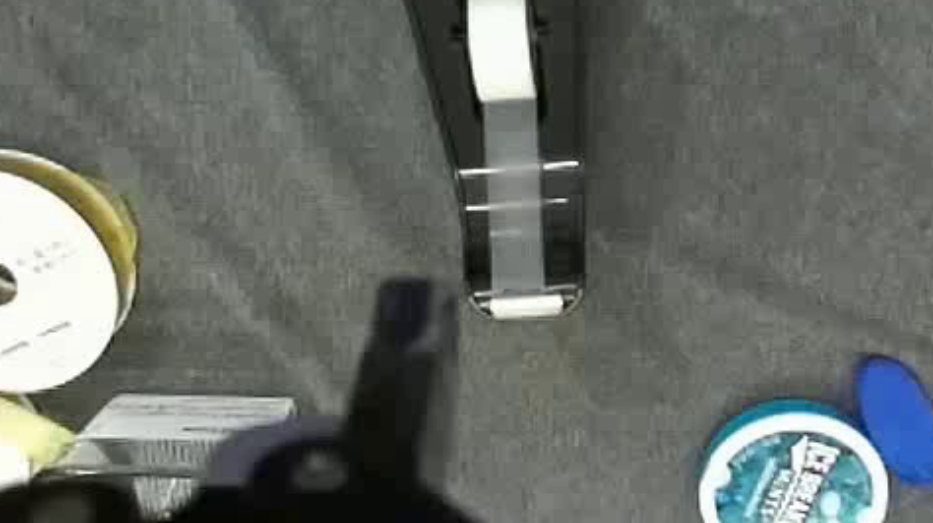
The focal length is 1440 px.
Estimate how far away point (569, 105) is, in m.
0.52
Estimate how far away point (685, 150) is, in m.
0.57
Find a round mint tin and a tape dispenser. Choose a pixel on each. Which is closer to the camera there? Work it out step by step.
Round mint tin: at (798, 486), depth ~ 60.0 cm
Tape dispenser: at (508, 101), depth ~ 51.0 cm
Compare the depths: 51.0 < 60.0
Closer: tape dispenser
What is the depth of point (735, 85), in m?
0.56
